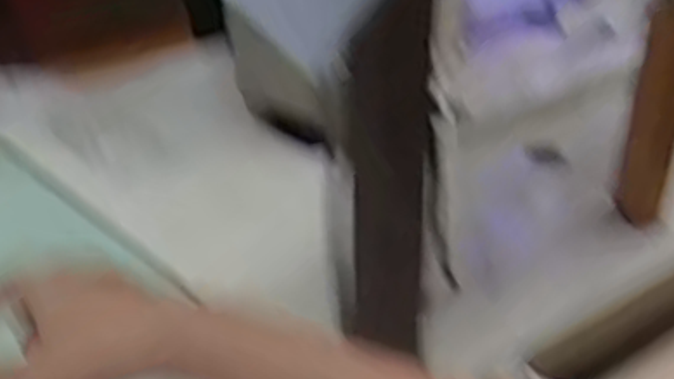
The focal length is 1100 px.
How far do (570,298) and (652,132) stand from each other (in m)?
0.17

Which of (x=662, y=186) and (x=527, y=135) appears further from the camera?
(x=527, y=135)

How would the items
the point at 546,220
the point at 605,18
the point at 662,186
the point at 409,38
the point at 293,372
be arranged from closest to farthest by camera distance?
1. the point at 293,372
2. the point at 409,38
3. the point at 662,186
4. the point at 546,220
5. the point at 605,18

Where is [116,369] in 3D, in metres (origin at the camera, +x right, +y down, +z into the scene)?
(-0.084, 0.069, 0.424)

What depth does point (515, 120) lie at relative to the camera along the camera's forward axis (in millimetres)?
993

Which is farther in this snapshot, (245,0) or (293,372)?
(245,0)

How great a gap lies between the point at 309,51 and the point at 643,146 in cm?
38.9

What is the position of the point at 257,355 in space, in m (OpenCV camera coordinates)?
(-0.028, 0.058, 0.387)

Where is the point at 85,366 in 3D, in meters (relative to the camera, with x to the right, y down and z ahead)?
(-0.097, 0.068, 0.429)

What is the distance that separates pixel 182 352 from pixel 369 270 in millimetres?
133

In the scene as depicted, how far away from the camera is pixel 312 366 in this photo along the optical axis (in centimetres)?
37.5

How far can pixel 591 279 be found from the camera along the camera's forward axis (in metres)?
0.87

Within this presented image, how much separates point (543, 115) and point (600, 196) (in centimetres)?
12.7

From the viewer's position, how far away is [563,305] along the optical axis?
0.89 metres

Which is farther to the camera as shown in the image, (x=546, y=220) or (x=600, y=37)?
(x=600, y=37)

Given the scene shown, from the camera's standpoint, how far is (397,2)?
457 mm

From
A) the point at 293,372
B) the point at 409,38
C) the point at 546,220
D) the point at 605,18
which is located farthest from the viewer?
the point at 605,18

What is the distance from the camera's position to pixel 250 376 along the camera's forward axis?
1.286 feet

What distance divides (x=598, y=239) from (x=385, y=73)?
43.5 centimetres

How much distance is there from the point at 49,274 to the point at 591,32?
0.76m

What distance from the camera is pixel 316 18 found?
18.48 inches

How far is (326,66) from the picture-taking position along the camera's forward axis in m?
0.48

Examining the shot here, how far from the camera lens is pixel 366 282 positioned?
520 mm
